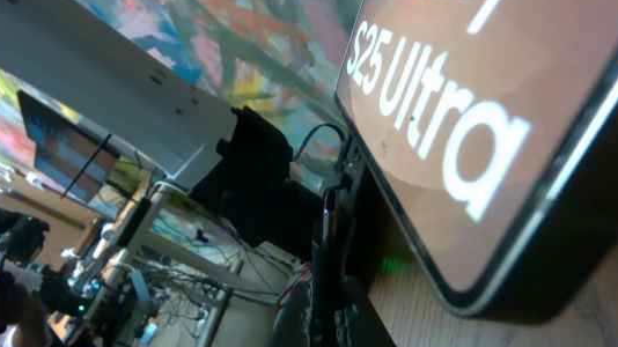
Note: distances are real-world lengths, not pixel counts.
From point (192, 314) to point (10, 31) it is 284.9 cm.
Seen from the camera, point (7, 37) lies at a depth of 22.2 cm.
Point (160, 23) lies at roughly 106.9 cm from the camera.
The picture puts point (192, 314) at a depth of 275.4 cm.
